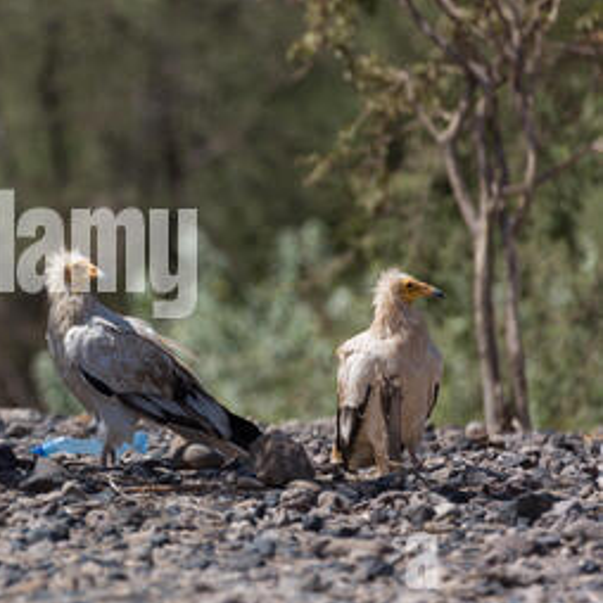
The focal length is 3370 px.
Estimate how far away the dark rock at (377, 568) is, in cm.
1131.2
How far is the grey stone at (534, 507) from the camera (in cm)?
1299.2
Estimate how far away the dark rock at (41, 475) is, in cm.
1382.8
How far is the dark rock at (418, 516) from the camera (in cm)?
1299.2
